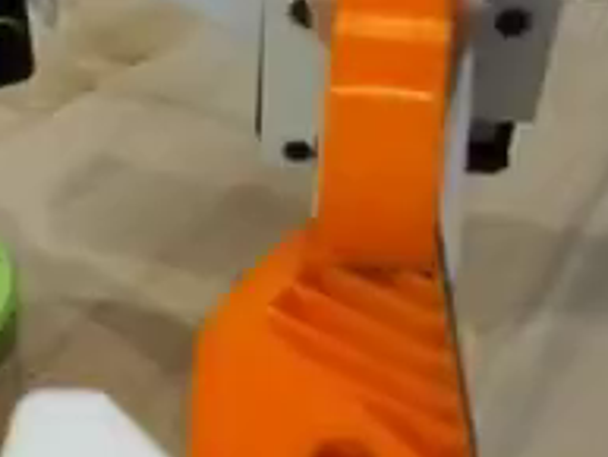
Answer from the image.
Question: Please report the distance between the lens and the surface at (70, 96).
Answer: 53.0 centimeters

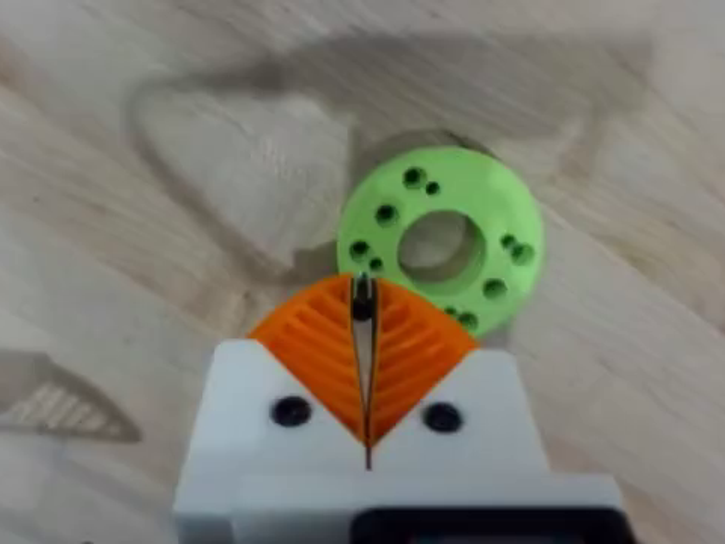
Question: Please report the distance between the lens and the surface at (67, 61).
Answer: 22.4 centimeters

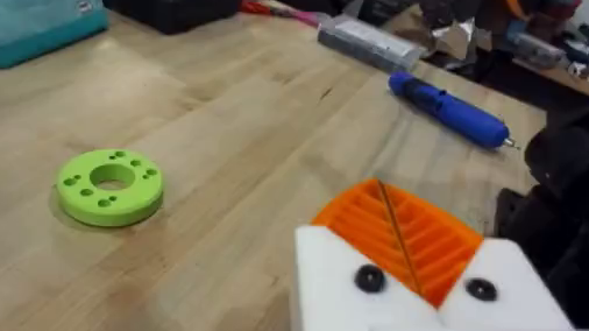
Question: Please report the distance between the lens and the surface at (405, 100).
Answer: 73.0 centimeters

